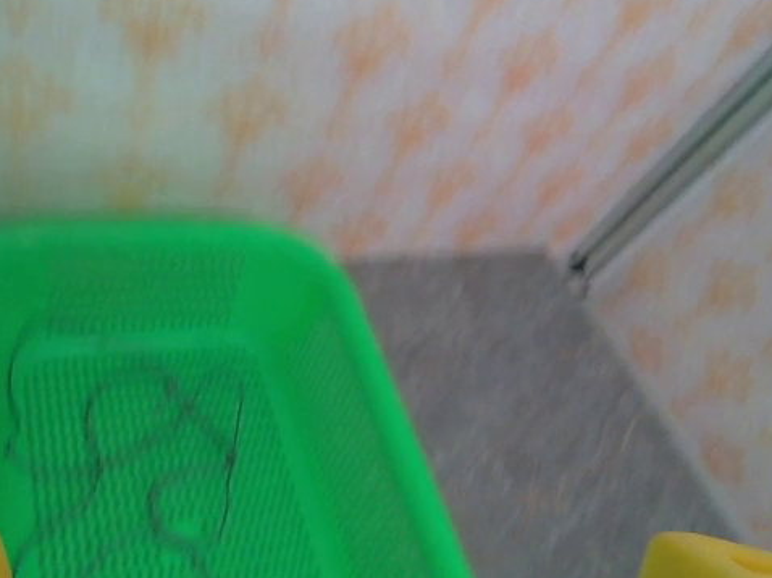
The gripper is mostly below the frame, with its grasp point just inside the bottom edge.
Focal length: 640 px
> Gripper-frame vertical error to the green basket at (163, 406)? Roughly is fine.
down: 7 inches
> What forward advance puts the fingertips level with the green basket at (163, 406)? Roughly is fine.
12 inches
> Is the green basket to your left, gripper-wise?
yes
